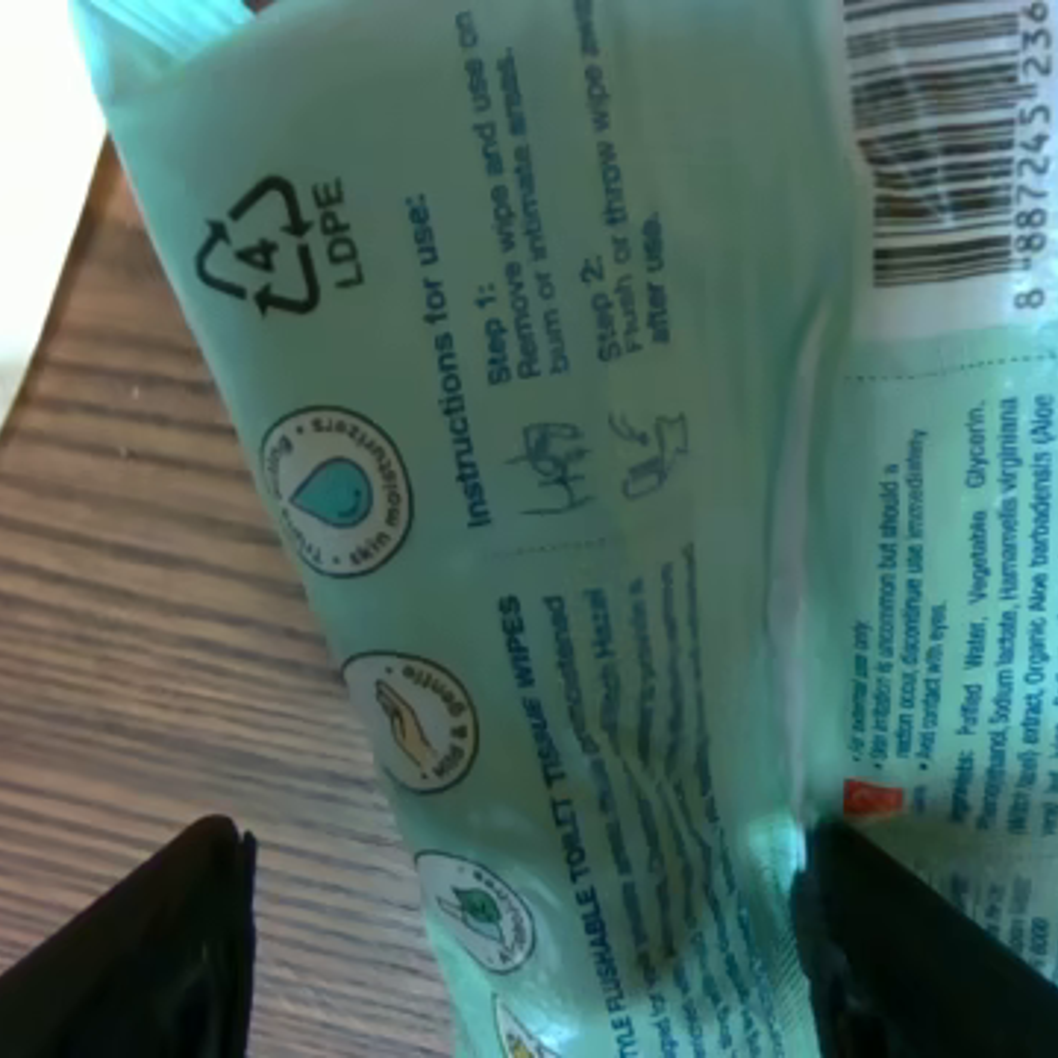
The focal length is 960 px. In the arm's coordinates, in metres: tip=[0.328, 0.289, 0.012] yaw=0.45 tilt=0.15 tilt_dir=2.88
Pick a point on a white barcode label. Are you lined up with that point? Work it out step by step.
White barcode label: pixel (956, 60)
Spot straight below the gripper: (550, 875)
Error right in the image ≈ 0.029 m
Error up in the image ≈ 0.074 m
Image right, in the arm's axes = (cos(yaw), sin(yaw)) = (cos(0.45), sin(0.45)) = (0.900, 0.435)
Image up, in the arm's axes = (-sin(yaw), cos(yaw)) = (-0.435, 0.900)
Move = error right * image right + error up * image up = 0.029 * (0.900, 0.435) + 0.074 * (-0.435, 0.900) = (-0.006, 0.079) m
New position = tip + move = (0.328, 0.289) + (-0.006, 0.079) = (0.322, 0.368) m
Distance to move = sqrt((-0.006)^2 + 0.079^2) = 0.079 m
Lined up (within 0.02 m)? 0.079 >= 0.02, so no
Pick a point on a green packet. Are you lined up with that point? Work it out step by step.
Green packet: pixel (668, 289)
Spot straight below the gripper: (550, 875)
Error right in the image ≈ 0.009 m
Error up in the image ≈ 0.057 m
Image right, in the arm's axes = (cos(yaw), sin(yaw)) = (cos(0.45), sin(0.45)) = (0.900, 0.435)
Image up, in the arm's axes = (-sin(yaw), cos(yaw)) = (-0.435, 0.900)
Move = error right * image right + error up * image up = 0.009 * (0.900, 0.435) + 0.057 * (-0.435, 0.900) = (-0.017, 0.055) m
New position = tip + move = (0.328, 0.289) + (-0.017, 0.055) = (0.311, 0.344) m
Distance to move = sqrt((-0.017)^2 + 0.055^2) = 0.058 m
Lined up (within 0.02 m)? 0.058 >= 0.02, so no
